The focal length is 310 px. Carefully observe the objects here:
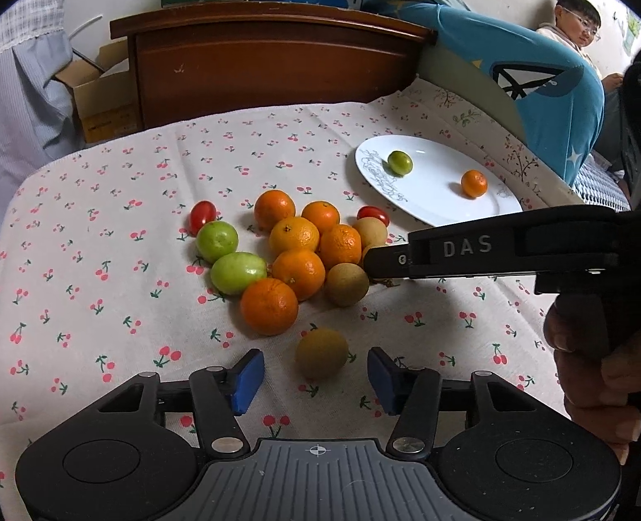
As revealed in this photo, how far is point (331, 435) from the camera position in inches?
5.52

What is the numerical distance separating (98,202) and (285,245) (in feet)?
0.638

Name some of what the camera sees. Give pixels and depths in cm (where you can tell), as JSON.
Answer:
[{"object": "seated person", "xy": [579, 27]}, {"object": "lone brown fruit", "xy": [322, 353], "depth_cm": 15.3}, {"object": "wooden headboard", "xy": [273, 61], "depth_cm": 37.9}, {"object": "blue cushion", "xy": [537, 90], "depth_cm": 26.3}, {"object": "cardboard box", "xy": [98, 97], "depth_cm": 39.2}]

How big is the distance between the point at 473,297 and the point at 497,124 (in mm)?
267

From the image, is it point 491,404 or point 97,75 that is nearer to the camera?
point 491,404

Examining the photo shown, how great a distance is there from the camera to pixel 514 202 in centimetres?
31.4

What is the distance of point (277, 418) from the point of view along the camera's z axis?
0.143 metres

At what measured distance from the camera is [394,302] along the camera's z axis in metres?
0.206

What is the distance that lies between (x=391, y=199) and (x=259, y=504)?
0.254 meters

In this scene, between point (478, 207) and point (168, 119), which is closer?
point (478, 207)

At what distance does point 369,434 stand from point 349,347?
5.4cm

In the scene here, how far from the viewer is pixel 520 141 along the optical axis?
31.1 cm

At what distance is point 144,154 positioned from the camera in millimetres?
291

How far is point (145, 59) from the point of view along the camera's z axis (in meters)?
0.307

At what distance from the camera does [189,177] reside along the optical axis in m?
0.271

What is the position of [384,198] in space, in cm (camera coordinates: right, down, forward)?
(6.1, -6.0, 29.0)

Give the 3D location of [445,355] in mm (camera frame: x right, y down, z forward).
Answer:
(81, 60, 181)

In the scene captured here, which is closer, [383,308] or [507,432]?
[507,432]
